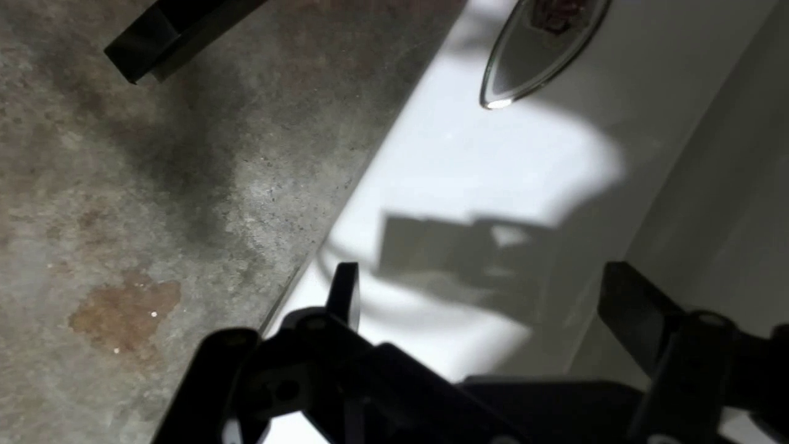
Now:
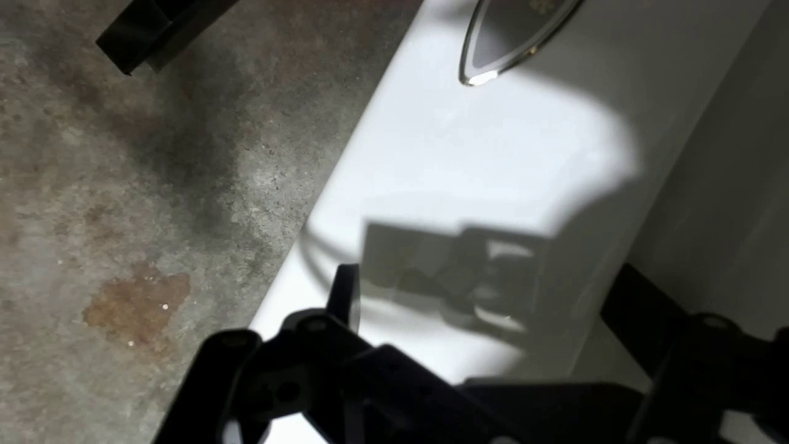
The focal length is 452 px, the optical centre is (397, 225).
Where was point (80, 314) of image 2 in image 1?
[66, 319]
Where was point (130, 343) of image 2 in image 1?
[116, 350]
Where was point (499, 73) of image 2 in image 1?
[514, 100]
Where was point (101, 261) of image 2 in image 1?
[92, 266]
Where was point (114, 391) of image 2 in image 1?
[97, 399]
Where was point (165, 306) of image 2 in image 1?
[154, 313]
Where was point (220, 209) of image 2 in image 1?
[216, 218]
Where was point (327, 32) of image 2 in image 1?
[329, 52]
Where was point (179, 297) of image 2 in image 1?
[168, 305]
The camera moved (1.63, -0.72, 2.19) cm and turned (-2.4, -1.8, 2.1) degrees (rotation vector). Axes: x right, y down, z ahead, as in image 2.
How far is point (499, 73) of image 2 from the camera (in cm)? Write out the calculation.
Same point in image 1: (514, 100)
Lens distortion: small
Without the rotation = (514, 100) rotated by (2.4, 1.8, -2.1) degrees = (526, 74)
Disparity in x = 526 − 499 = 27 px
Pixels from centre = 526 − 397 = 129 px
Depth = (focal length × move right − pixels from centre × move ahead) ÷ disparity = (452 × 1.63 − 129 × 2.19) ÷ 27 = (736.76 − 282.51) ÷ 27 = 454.25 ÷ 27 = 16.8 cm
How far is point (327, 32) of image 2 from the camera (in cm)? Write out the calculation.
Same point in image 1: (329, 52)
Lens distortion: small
Without the rotation = (329, 52) rotated by (2.4, 1.8, -2.1) degrees = (336, 33)
Disparity in x = 336 − 327 = 9 px, too small to triangulate
Estimated depth ≈ 98.4 cm
